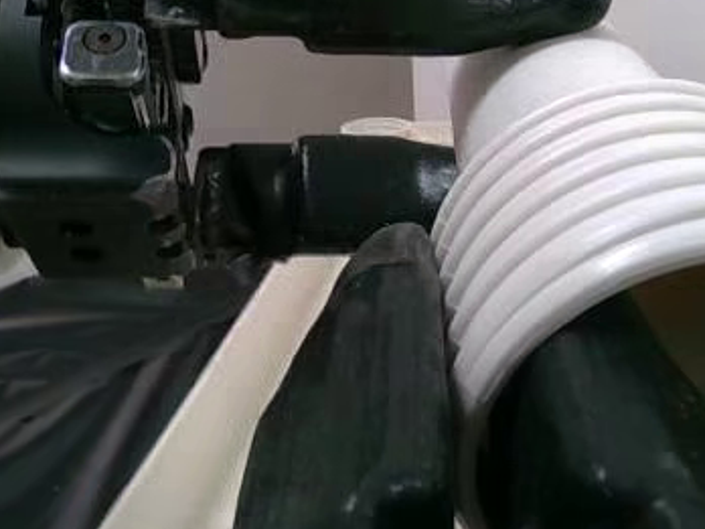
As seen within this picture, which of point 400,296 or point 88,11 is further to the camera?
point 88,11

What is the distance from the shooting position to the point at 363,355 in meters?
0.064

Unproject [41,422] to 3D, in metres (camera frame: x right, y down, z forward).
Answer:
(-0.134, 0.067, 0.366)

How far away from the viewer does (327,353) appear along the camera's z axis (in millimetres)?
67

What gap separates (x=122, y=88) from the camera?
0.115 metres

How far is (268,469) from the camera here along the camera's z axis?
6.3 cm

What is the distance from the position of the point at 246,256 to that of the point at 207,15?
0.185ft

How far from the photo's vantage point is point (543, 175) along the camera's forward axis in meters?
0.073

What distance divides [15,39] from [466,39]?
65 mm

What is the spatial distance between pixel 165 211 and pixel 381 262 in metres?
0.059

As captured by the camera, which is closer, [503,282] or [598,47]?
[503,282]

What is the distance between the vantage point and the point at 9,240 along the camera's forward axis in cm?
13.5

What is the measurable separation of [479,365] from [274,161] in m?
0.095

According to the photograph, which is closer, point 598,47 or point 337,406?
point 337,406

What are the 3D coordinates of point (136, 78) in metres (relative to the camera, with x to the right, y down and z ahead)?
(-0.031, -0.027, 0.115)

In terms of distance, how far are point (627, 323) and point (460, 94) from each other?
7.3 cm

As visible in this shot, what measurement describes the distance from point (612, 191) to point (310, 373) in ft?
0.093

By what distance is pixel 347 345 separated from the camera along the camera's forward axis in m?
0.066

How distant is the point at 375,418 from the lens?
0.059 meters

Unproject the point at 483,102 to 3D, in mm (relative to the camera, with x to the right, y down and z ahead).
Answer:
(19, -23, 114)

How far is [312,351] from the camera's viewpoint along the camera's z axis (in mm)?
69
